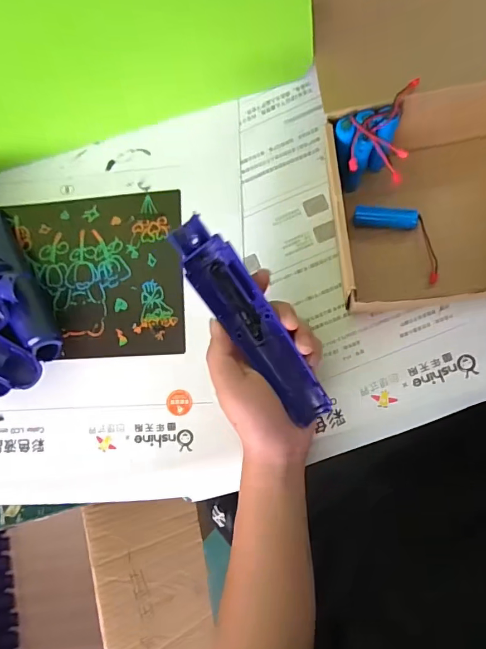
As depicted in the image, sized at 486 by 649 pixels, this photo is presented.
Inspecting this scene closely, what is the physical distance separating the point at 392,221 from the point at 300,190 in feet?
0.276

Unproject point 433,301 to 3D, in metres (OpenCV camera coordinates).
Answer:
(0.159, -0.016, 0.357)

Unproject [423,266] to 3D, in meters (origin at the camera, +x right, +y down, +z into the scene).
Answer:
(0.153, -0.045, 0.368)

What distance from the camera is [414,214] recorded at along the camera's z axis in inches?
14.38

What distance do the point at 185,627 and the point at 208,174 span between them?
573mm

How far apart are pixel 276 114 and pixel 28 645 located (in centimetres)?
102.1

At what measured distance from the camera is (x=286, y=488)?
0.314m

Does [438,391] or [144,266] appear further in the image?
[144,266]

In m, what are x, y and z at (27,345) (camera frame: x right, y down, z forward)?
(-0.177, 0.023, 0.384)

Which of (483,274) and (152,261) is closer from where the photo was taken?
(483,274)

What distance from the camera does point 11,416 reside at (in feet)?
1.343

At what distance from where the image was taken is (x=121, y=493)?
0.369 meters

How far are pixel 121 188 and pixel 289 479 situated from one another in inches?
11.80

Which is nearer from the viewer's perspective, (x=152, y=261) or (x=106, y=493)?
(x=106, y=493)

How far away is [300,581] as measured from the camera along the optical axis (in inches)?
12.15

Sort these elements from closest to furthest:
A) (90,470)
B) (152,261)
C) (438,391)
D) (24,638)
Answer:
(438,391) < (90,470) < (152,261) < (24,638)

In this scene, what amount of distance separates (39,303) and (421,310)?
1.066ft

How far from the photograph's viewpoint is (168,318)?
400mm

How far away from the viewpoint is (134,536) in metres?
0.542

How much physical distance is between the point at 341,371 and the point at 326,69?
24.1cm

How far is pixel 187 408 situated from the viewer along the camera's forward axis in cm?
37.8

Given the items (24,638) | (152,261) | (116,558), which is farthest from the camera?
(24,638)

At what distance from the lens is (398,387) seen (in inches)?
13.69
